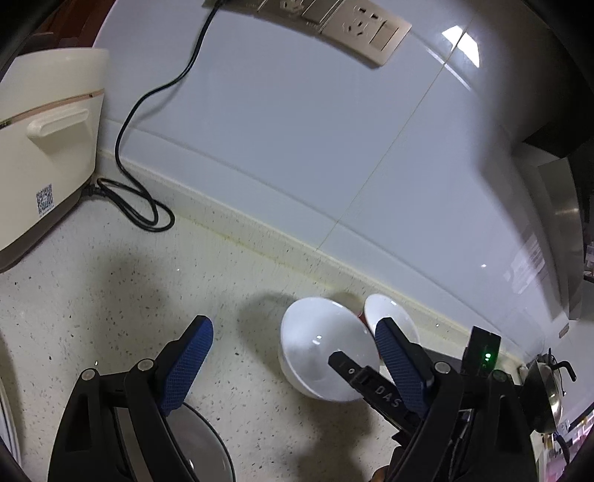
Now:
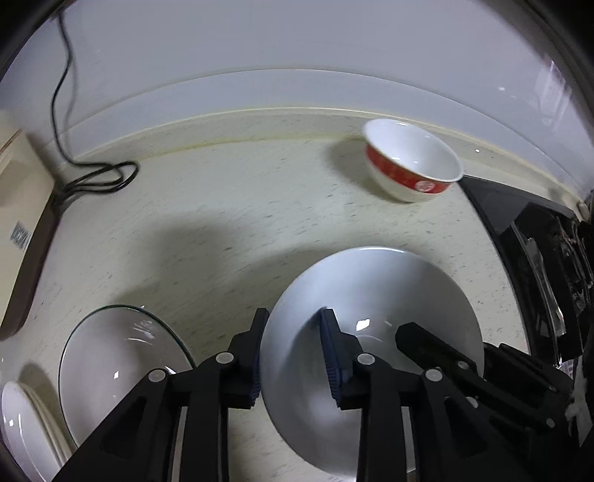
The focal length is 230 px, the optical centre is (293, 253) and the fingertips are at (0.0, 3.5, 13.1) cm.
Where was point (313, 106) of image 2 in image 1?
[333, 258]
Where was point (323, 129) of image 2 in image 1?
[331, 279]
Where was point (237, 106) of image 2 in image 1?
[279, 228]
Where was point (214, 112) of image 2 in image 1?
[259, 221]
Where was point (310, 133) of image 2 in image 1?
[320, 278]
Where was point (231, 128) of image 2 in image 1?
[264, 242]
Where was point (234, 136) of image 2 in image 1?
[263, 250]
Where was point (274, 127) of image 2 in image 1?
[297, 260]
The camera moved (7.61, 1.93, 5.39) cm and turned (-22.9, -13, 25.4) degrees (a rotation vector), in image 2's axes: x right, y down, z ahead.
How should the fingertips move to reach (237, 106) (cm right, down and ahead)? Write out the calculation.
Match in image 1: (279, 228)
Lens distortion: too large to triangulate
Depth by eye ≈ 23.2 cm
Right of the camera ≈ -6.9 cm
Down from the camera ≈ -17.9 cm
From the fingertips = (right, down, depth) - fingertips = (-6.9, -17.9, 23.2) - (0.0, 3.5, 13.1) = (-6.9, -21.4, 10.1) cm
Between the fingers? no
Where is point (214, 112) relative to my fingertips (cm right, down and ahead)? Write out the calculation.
Match in image 1: (259, 221)
Lens distortion: too large to triangulate
Depth by eye ≈ 23.3 cm
Right of the camera ≈ -9.9 cm
Down from the camera ≈ -17.5 cm
From the fingertips = (right, down, depth) - fingertips = (-9.9, -17.5, 23.3) - (0.0, 3.5, 13.1) = (-9.9, -21.0, 10.2) cm
Between the fingers? no
